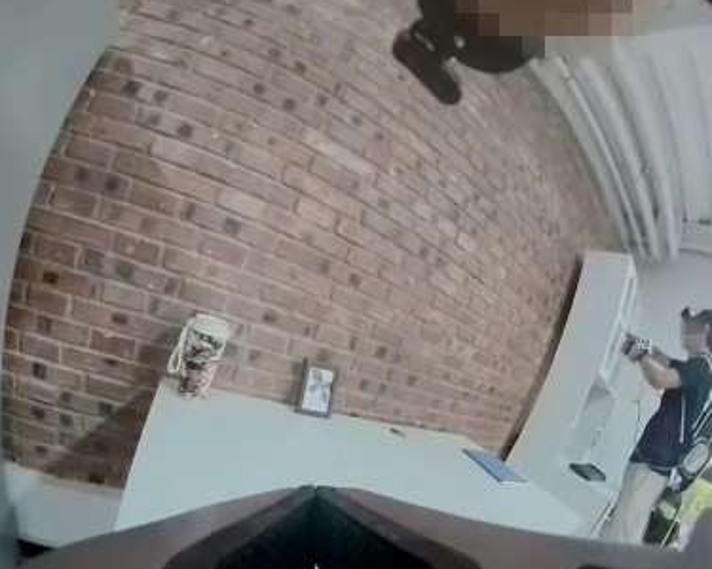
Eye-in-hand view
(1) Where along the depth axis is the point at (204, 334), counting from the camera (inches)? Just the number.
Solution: 19.9
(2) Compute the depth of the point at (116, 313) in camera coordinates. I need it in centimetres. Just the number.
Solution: 50.2
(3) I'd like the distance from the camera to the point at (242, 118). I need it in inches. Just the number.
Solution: 24.4
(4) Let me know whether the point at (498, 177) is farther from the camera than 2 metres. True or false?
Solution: false
